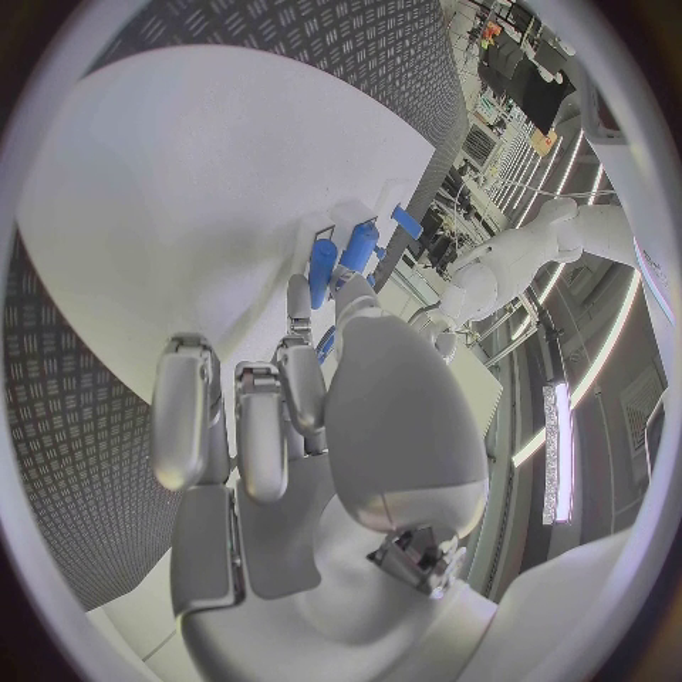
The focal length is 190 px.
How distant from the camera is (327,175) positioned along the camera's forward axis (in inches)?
3.77

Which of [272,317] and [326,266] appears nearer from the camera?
[326,266]

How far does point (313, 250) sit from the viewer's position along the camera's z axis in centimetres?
10.7

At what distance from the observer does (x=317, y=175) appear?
0.295 feet

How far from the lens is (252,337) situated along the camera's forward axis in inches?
5.31

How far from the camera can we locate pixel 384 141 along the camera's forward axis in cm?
11.4

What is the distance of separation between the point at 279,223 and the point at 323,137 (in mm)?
43

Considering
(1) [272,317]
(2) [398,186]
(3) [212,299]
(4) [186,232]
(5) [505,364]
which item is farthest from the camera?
(5) [505,364]

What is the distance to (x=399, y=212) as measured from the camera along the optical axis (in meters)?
0.217

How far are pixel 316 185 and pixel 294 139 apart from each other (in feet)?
0.099

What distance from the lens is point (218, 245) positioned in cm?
6.7

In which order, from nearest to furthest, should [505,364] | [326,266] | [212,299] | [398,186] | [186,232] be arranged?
[186,232] < [212,299] < [326,266] < [398,186] < [505,364]

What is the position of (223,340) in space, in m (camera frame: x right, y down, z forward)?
(-0.068, 0.000, 0.106)

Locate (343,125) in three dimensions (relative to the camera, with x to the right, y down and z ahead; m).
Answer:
(0.004, -0.092, 0.078)

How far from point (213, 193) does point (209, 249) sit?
19 millimetres

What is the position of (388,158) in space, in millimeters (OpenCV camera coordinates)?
(47, -127, 135)

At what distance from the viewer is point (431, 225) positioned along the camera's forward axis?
59.77 inches

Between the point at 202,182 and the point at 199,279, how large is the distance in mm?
33

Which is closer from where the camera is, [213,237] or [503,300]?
[213,237]

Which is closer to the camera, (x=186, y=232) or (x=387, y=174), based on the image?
(x=186, y=232)

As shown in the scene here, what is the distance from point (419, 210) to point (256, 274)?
491mm

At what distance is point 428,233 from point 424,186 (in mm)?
1518

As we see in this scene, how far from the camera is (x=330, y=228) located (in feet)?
0.369
